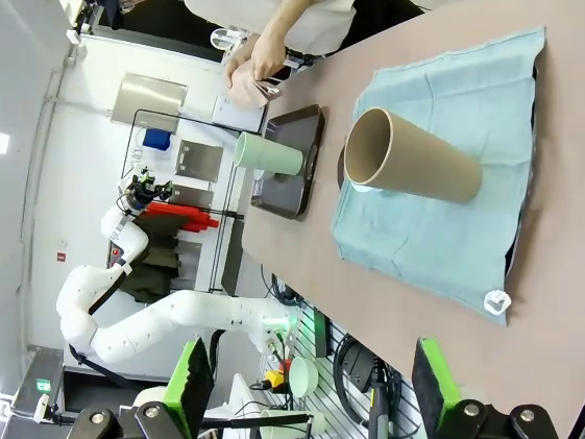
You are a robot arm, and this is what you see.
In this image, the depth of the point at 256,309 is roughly 114.9 centimeters.
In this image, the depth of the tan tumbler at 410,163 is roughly 37.0 centimeters.
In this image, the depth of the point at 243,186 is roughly 438.8 centimeters.
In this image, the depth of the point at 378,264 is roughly 59.0 centimeters.
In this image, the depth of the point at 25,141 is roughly 309.2 centimeters.
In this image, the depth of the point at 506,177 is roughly 38.8 centimeters.
